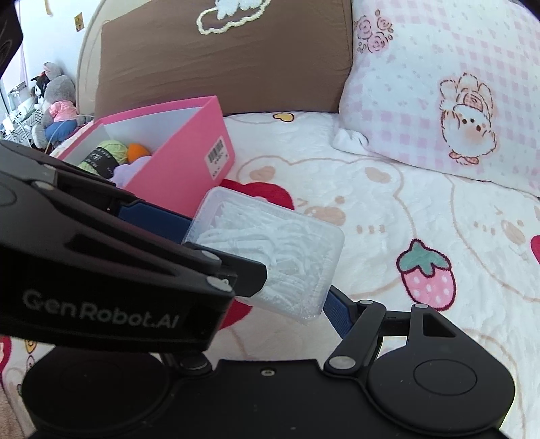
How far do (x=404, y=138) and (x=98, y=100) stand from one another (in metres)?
0.649

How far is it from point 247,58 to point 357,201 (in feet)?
0.977

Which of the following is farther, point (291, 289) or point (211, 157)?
point (211, 157)

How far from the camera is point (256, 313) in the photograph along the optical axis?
215 mm

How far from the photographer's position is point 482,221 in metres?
0.221

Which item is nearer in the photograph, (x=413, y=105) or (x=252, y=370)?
(x=252, y=370)

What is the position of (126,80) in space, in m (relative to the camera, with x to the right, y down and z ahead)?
(-0.301, -0.327, 0.404)

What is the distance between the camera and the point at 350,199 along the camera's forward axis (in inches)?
10.98

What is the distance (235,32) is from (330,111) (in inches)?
8.52

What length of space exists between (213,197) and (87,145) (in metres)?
0.406

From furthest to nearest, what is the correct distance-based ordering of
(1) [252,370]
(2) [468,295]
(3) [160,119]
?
(3) [160,119]
(2) [468,295]
(1) [252,370]

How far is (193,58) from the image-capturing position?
0.358m

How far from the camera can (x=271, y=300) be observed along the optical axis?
0.117 meters

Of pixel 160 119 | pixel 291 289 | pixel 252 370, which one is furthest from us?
pixel 160 119

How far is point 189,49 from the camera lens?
1.149ft

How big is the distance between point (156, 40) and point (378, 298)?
56.3 centimetres

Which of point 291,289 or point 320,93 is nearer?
point 291,289

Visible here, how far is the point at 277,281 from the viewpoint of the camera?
118mm

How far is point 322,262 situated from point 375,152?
24.9 centimetres

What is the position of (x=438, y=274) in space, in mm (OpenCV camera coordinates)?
(166, 39, 201)

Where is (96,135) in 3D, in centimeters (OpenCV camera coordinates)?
(-31.9, -18.3, 36.4)

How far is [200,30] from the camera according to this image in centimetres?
32.8

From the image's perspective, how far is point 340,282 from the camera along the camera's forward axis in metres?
0.221
